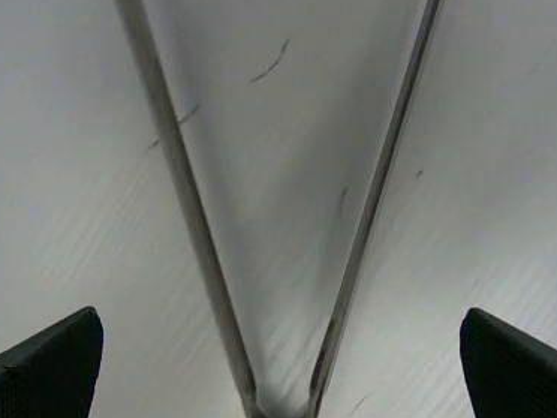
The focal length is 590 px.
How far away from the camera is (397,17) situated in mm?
196

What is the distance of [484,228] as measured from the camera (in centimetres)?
20.6

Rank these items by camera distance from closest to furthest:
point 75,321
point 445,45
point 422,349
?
point 75,321, point 445,45, point 422,349

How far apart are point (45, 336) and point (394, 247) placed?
0.415 ft

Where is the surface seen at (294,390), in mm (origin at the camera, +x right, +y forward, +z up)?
(6, 226, -71)

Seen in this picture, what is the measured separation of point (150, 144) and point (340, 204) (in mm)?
71

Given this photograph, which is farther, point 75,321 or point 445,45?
point 445,45

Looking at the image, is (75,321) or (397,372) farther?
(397,372)

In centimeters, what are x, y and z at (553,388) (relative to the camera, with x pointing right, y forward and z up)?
(4.7, 9.7, -3.1)

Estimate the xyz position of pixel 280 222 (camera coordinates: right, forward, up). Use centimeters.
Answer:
(0.1, 21.3, -0.5)

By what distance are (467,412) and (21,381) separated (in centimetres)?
17.4

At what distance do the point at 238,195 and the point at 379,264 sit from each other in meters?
0.06

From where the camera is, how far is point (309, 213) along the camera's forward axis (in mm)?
211

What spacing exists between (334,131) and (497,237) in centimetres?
6.9

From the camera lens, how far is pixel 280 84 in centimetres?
20.4

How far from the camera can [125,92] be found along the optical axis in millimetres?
209

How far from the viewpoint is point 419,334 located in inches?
8.51

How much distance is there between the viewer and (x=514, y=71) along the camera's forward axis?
19.5cm

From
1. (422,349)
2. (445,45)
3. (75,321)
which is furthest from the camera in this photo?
(422,349)

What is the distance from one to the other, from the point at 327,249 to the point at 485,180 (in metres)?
0.06

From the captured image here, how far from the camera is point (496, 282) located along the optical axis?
20.9 cm

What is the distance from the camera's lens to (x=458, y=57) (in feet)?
0.64
